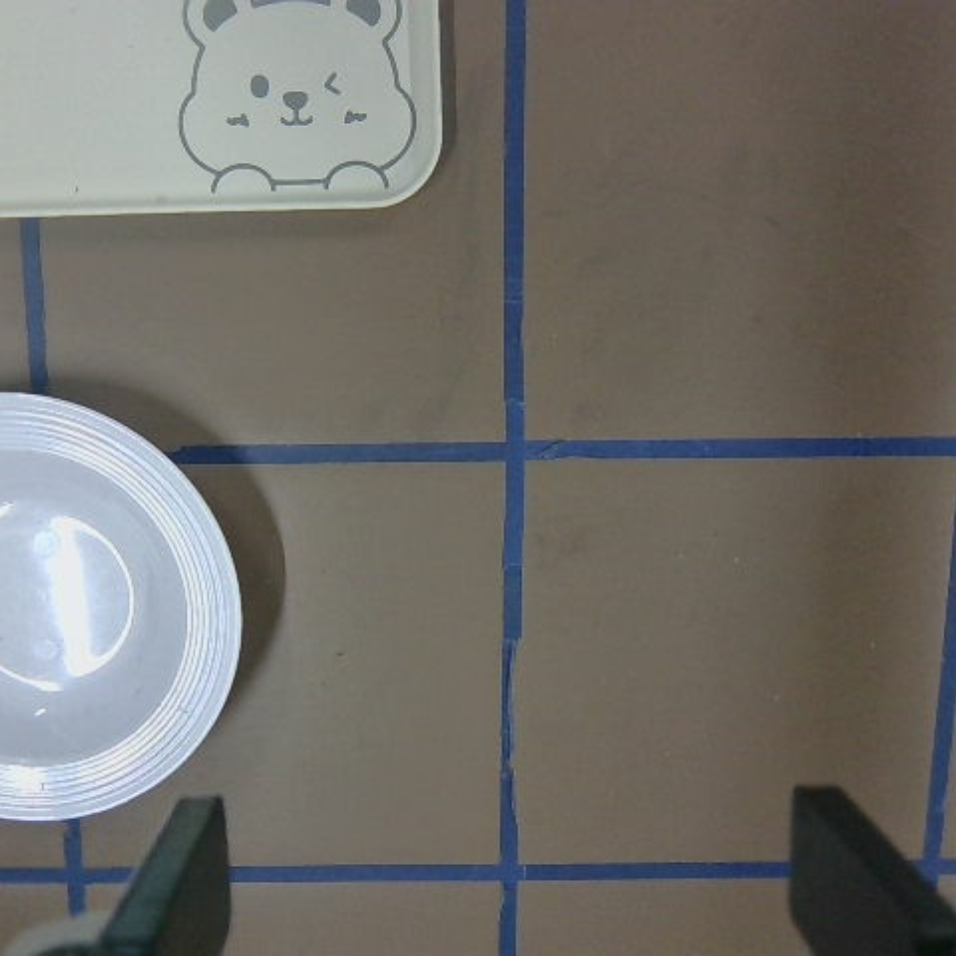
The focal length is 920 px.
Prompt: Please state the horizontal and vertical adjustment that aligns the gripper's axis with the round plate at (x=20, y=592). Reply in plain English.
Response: Move the gripper 23.3 cm left and 3.3 cm down.

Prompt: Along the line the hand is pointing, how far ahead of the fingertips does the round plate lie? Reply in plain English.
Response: I'd say 32.8 cm.

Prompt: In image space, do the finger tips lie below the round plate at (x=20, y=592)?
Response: Yes.

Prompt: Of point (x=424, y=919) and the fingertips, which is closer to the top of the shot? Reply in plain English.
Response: The fingertips are closer to the top edge than point (x=424, y=919).

